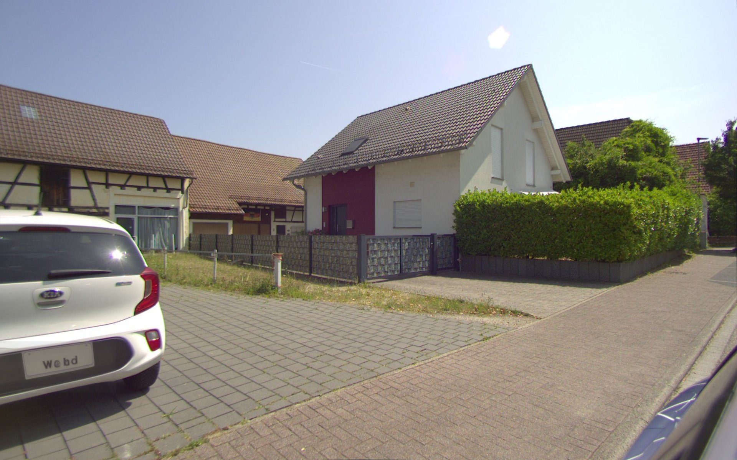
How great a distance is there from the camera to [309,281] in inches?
436

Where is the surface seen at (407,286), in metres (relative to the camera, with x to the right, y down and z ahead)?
(1.12, 1.50, 9.67)

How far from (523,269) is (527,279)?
1.44 m

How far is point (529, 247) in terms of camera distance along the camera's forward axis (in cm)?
1194

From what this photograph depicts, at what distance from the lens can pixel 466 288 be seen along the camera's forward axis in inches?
378

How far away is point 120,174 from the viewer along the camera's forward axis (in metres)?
20.4

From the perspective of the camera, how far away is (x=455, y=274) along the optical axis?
40.6ft

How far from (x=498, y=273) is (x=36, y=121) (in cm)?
2301

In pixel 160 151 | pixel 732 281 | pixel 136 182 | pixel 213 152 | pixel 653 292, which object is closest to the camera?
pixel 653 292

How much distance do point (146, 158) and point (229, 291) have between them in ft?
56.9

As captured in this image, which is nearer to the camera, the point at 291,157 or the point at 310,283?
the point at 310,283

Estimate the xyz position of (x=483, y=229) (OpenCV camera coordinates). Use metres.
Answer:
(4.04, 0.12, 12.88)

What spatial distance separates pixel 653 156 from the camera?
23.4 metres

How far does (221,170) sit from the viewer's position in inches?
1154

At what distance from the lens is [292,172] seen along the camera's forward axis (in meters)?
20.8

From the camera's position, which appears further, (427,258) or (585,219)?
(427,258)

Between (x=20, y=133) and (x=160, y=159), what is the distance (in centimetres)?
622

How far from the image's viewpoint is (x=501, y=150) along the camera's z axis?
53.8ft

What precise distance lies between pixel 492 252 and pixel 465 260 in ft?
3.78

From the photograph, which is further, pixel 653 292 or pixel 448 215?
pixel 448 215

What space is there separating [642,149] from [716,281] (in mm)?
15576

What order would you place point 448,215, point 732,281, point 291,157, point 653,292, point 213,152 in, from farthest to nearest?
point 291,157
point 213,152
point 448,215
point 732,281
point 653,292

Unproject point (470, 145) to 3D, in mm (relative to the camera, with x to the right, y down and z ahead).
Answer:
(3901, -2826, 13888)
